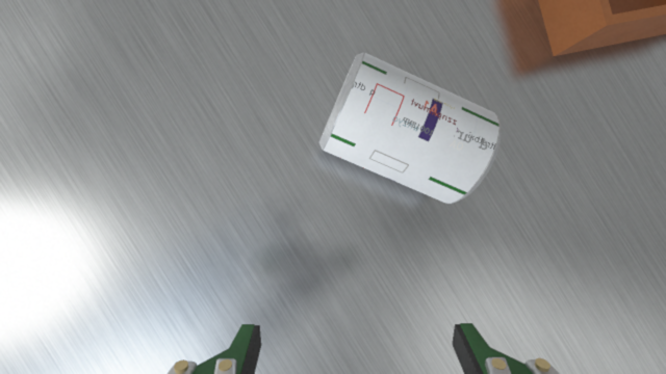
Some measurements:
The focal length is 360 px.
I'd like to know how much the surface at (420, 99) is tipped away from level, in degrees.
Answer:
17 deg
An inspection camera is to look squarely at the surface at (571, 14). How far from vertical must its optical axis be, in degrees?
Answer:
90 deg
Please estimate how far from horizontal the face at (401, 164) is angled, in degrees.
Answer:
55 deg
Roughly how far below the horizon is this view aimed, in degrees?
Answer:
81 deg
